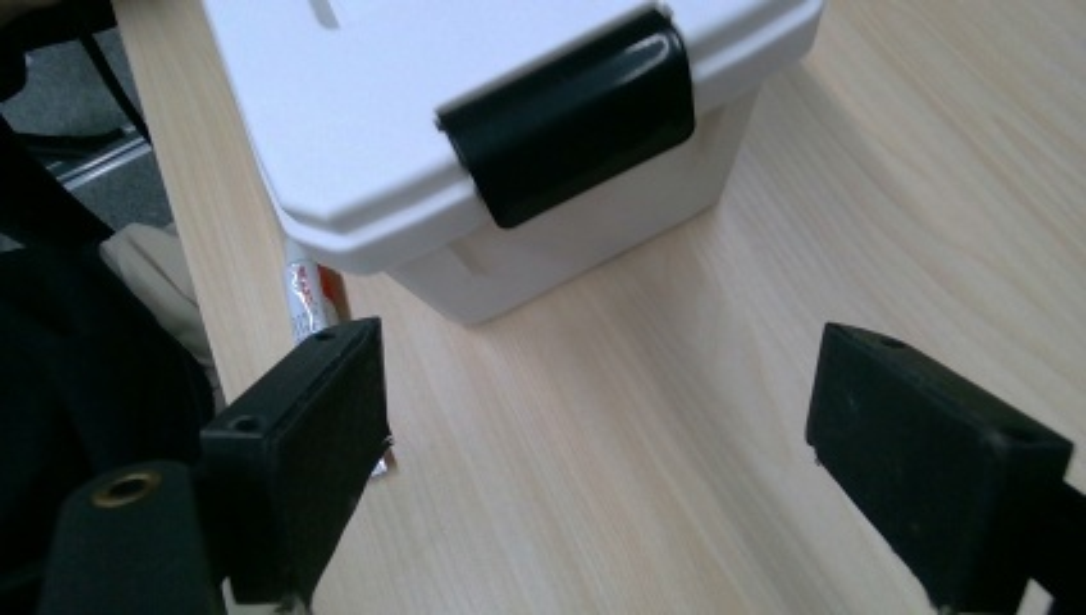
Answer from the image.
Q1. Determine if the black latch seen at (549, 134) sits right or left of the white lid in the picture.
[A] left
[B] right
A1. B

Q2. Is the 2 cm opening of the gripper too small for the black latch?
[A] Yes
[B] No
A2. A

